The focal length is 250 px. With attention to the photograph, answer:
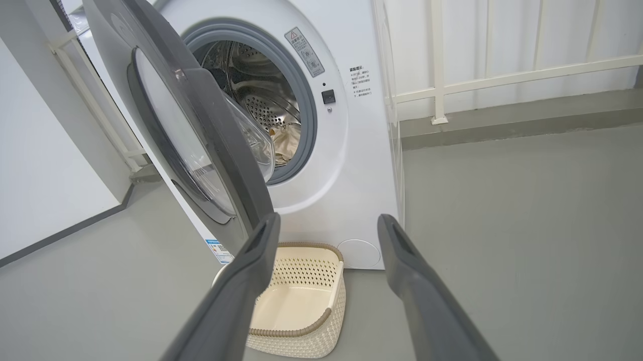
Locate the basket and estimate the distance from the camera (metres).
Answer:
(302,333), 0.381 metres

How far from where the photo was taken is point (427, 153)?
1.084 meters

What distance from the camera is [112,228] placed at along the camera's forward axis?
1310 millimetres

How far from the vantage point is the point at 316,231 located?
1.889ft

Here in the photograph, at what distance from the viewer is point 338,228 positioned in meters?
0.551

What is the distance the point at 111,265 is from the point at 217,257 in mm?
571

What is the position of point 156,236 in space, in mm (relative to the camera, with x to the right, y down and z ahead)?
(-731, 252, 1088)

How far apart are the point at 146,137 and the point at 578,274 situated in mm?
925

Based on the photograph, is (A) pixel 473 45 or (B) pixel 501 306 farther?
(A) pixel 473 45

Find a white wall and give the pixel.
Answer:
(40,175)

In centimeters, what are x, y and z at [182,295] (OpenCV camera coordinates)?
(-41.2, 34.5, 72.6)

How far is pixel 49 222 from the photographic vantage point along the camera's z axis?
52.04 inches

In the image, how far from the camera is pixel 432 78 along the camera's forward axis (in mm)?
1029

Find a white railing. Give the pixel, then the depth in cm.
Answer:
(502, 77), 98.8 cm

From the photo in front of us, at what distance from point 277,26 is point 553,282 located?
69.5 cm

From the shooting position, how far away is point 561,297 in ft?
1.445

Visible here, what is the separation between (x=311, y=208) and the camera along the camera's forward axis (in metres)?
0.545

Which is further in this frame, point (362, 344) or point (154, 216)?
point (154, 216)

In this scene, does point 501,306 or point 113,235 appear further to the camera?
point 113,235

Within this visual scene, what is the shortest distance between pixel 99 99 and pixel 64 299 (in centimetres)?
126.1
